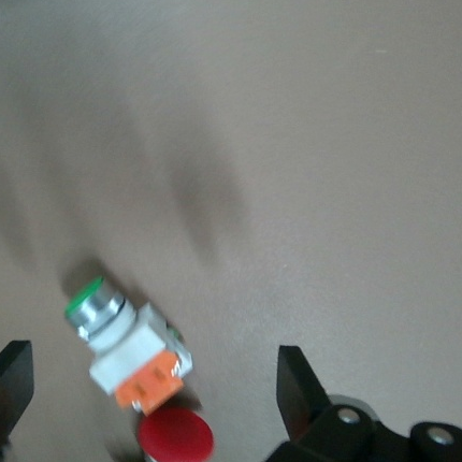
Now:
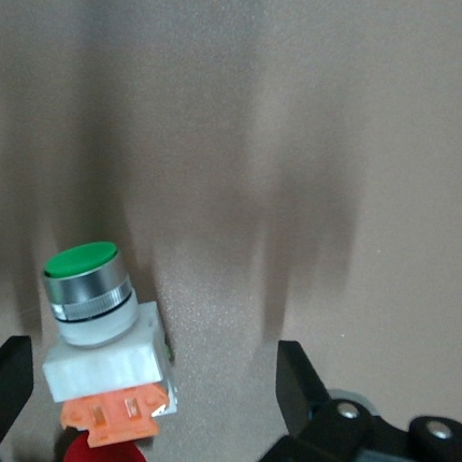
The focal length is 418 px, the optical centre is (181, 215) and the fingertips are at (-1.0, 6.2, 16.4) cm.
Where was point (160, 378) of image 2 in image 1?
[164, 346]
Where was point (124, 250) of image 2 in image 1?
[111, 280]
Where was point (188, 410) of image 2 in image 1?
[204, 366]
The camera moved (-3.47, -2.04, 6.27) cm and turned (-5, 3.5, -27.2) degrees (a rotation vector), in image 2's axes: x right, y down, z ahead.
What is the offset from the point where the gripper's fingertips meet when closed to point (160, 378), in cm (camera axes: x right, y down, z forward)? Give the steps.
Same point in image 1: (164, 346)
Lens distortion: small
With the camera's turn undone = (164, 346) rotated by (5, -3.5, 27.2) degrees = (91, 281)
Parallax in y = 281 - 378 = -97 px
Pixels from centre = 281 - 215 = 66 px
Depth = (focal length × move down - pixels from centre × move ahead) / parallax = (418 × (-2.04) - 66 × 6.27) / (-97) = (-852.72 - 413.82) / (-97) = -1266.54 / (-97) = 13.1 cm
Right of the camera = (x - centre x) × depth / focal length = (160 - 181) × 13.1 / 418 = -0.7 cm
Down from the camera = (y - centre y) × depth / focal length = (378 - 215) × 13.1 / 418 = 5.1 cm
Offset = (right, down, depth) - fingertips = (-0.7, 5.1, 13.1) - (-1.0, 6.2, 16.4) = (0.3, -1.1, -3.3) cm
If I closed now, would that point be between the fingertips? maybe
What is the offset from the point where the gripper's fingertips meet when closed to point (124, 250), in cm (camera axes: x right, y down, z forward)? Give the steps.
Same point in image 1: (111, 280)
Lens distortion: small
With the camera's turn undone = (111, 280) rotated by (5, -3.5, 27.2) degrees = (72, 200)
Parallax in x = 72 - 124 = -52 px
Pixels from centre = 72 - 181 = -109 px
Depth = (focal length × move right - pixels from centre × move ahead) / parallax = (418 × (-3.47) - (-109) × 6.27) / (-52) = (-1450.46 - (-683.43)) / (-52) = -767.03 / (-52) = 14.8 cm
Right of the camera = (x - centre x) × depth / focal length = (124 - 181) × 14.8 / 418 = -2.0 cm
Down from the camera = (y - centre y) × depth / focal length = (250 - 215) × 14.8 / 418 = 1.2 cm
Offset = (right, down, depth) - fingertips = (-2.0, 1.2, 14.8) - (-1.0, 6.2, 16.4) = (-1.0, -5.0, -1.6) cm
If I closed now, would that point be between the fingertips? no
